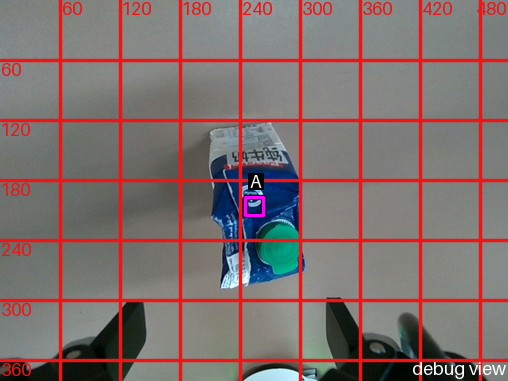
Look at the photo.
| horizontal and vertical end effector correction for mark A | 1.0 centimeters to the right, 4.3 centimeters up |
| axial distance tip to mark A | 5.7 centimeters |
